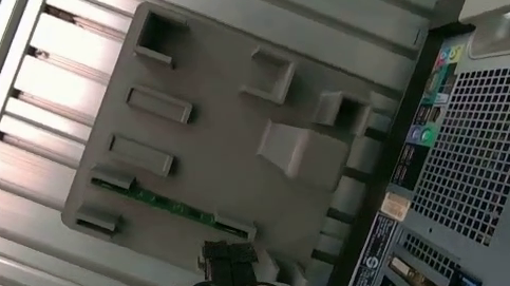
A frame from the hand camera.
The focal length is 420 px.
Depth of the grey holder block located at (341,110) from the viewer?
35.1 cm
I'd like to know the width of the grey holder block located at (341,110).
4.3 cm
